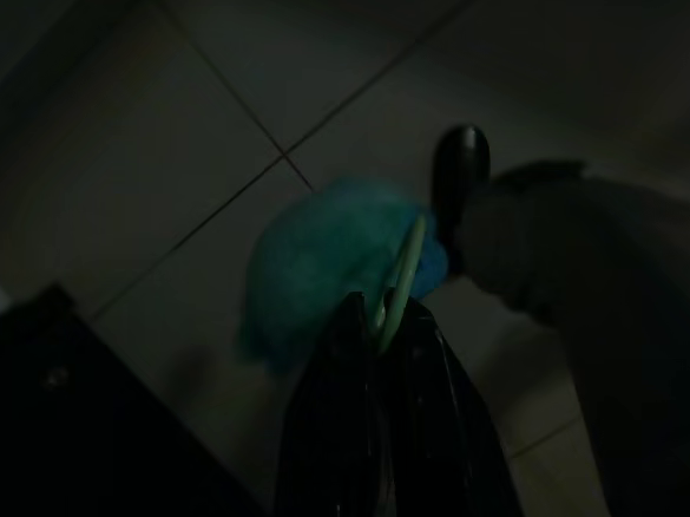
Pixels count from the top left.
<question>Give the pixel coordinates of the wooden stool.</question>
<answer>I don't see any wooden stool in this image.</answer>
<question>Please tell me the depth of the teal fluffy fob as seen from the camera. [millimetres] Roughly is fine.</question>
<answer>124 millimetres</answer>
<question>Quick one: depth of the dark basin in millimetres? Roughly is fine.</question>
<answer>I can't answer that: there isn't a dark basin in the photo.</answer>
